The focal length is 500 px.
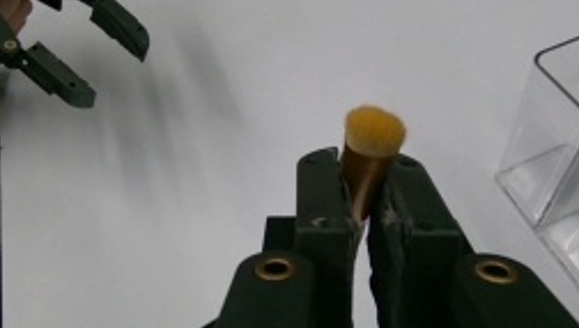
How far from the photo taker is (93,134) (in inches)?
14.69

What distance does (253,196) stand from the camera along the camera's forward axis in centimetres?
32.3

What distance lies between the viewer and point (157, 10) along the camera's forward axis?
0.444 m

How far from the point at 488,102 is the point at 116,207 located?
26.1cm

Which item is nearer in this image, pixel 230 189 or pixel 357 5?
pixel 230 189

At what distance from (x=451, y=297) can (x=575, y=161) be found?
0.186 meters

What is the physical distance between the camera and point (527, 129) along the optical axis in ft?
0.832

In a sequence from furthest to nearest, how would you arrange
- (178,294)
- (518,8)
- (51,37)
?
(51,37)
(518,8)
(178,294)

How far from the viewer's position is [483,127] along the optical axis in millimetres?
326

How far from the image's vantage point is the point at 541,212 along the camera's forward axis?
27.0 centimetres

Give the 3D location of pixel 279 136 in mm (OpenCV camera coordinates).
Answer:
(-7, -19, 347)

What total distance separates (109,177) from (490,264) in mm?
317

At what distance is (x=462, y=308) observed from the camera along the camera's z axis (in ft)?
0.219

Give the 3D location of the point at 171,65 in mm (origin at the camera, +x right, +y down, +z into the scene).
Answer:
(-95, -80, 403)

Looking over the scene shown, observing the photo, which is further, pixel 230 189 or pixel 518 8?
pixel 518 8

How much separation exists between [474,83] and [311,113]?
0.117m

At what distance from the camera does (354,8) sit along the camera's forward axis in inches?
16.14
